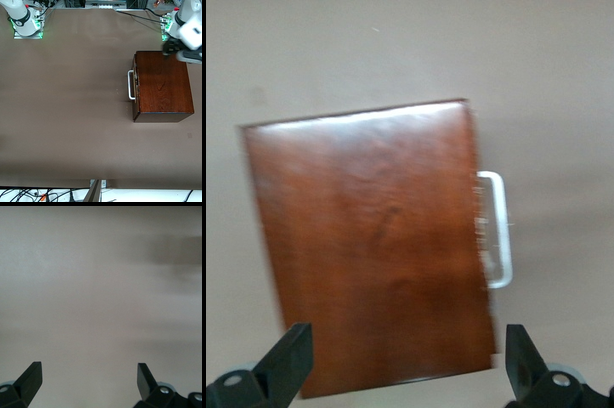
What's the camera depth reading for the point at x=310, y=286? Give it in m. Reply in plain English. The point at x=310, y=286 sits about 0.403 metres away.
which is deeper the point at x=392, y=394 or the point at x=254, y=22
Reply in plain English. The point at x=392, y=394 is further.
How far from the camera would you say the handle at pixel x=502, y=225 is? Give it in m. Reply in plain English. I'd estimate 0.603 metres.
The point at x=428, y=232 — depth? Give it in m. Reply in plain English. Maybe 0.393 metres.
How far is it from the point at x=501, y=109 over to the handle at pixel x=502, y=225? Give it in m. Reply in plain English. About 0.207 metres.
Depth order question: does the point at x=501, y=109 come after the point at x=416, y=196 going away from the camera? Yes.
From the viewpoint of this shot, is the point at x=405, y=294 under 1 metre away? Yes.
